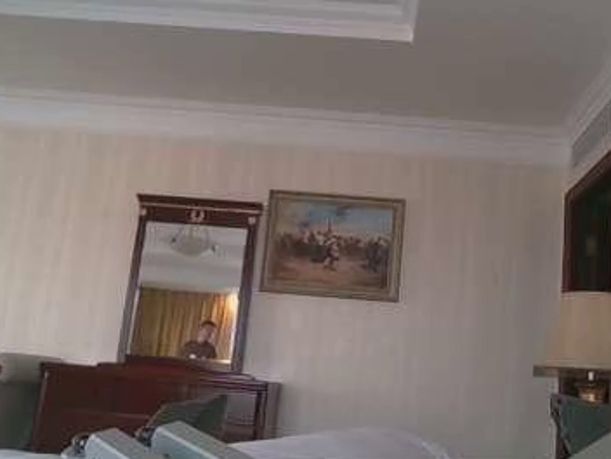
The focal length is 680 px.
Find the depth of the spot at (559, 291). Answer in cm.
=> 375.7 cm
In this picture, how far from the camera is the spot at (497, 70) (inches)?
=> 132.0 in
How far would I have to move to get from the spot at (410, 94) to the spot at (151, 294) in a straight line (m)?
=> 1.841 m
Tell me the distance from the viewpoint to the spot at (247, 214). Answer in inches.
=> 157.2 in
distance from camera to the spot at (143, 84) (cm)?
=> 401.7 cm
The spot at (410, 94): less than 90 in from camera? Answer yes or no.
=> no
